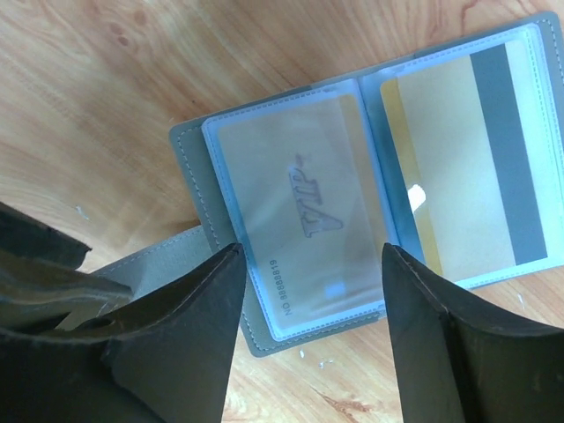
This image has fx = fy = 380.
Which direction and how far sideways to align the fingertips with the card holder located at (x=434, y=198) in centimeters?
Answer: 5.3 to the right
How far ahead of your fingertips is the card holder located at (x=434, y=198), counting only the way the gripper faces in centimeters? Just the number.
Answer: 1.6
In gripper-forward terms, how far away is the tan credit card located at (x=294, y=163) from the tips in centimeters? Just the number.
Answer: 2.4
